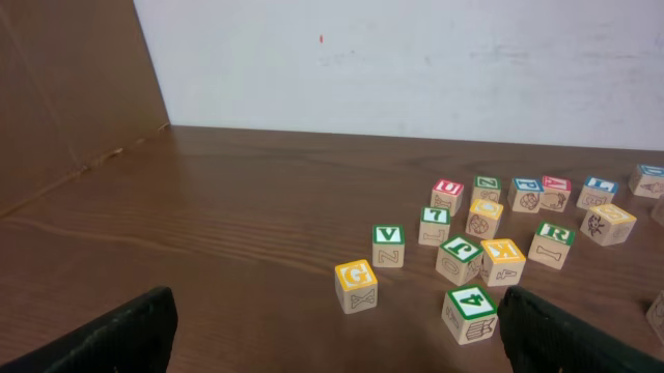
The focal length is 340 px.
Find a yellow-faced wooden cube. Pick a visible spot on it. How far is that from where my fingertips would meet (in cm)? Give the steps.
Where the fingertips would meet: pixel (330, 306), depth ≈ 9.5 cm
Yellow-faced wooden cube: pixel (485, 212), depth ≈ 35.8 cm
Ahead = object depth − fingertip depth = 35.8 − 9.5 = 26.3 cm
Right of the fingertips ≈ 16.1 cm
Down from the fingertips ≈ -0.6 cm
Straight-line distance = √(ahead² + right² + down²) = √(26.3² + 16.1² + (-0.6)²) = 30.8 cm
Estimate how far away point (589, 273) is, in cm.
31.9
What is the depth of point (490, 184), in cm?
40.3
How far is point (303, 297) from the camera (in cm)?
31.0
